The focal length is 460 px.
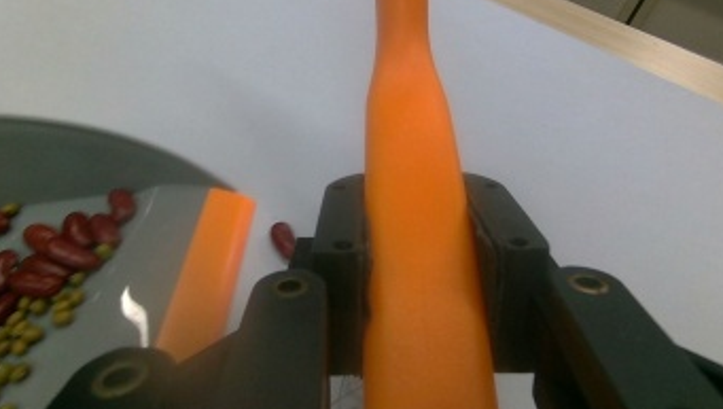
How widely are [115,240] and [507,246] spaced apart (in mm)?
136

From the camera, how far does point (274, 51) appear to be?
23.8 centimetres

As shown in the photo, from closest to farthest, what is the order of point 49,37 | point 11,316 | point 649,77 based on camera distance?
point 11,316 < point 49,37 < point 649,77

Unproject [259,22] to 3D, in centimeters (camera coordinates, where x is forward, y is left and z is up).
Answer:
(25.4, 5.7, 10.2)

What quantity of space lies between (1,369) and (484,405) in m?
0.133

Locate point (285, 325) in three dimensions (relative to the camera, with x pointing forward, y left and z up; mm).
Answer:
(64, 10, -16)

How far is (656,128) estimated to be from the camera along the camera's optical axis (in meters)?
0.240

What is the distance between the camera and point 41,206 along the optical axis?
16.4cm

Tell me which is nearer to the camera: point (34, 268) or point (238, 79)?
point (34, 268)

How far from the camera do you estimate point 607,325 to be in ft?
0.198

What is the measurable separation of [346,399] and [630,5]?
141.8 cm

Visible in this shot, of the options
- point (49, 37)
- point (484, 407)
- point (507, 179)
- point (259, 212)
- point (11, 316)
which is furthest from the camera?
point (49, 37)

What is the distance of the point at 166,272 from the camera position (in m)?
0.154

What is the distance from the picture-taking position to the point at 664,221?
0.198m

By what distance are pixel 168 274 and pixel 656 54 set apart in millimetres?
358

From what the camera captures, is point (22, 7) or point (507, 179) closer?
point (507, 179)

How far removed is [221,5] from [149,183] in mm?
136

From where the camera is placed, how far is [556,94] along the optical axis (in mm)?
247

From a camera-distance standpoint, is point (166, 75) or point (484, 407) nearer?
point (484, 407)

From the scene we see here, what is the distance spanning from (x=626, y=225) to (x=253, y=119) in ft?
0.552

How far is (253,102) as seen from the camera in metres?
0.212

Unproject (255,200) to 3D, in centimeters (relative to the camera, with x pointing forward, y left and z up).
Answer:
(17.7, 4.0, 0.2)

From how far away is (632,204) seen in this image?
0.664 ft
